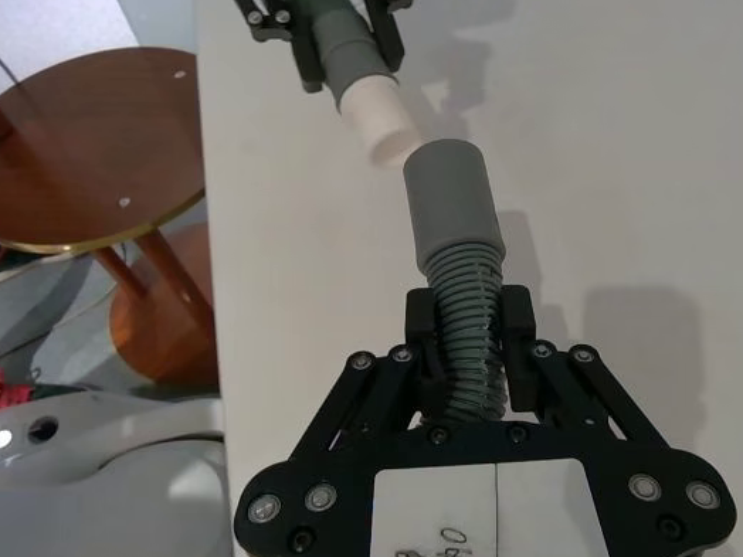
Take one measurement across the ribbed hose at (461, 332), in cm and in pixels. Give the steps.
Real span ≈ 1.8 cm
Endpoints: (439, 333), (498, 331)
Span in the image = √((498 − 439)² + (333 − 331)²) = 59 px
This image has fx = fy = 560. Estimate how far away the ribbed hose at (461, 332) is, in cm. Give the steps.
Distance from the camera = focal length × real span / span in the image = 560 × 1.8 / 59 = 17.1 cm
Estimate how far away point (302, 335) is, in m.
0.307
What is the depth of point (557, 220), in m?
0.351
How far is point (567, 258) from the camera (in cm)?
33.7
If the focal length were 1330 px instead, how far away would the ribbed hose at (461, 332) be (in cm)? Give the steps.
Distance from the camera = focal length × real span / span in the image = 1330 × 1.8 / 59 = 40.6 cm
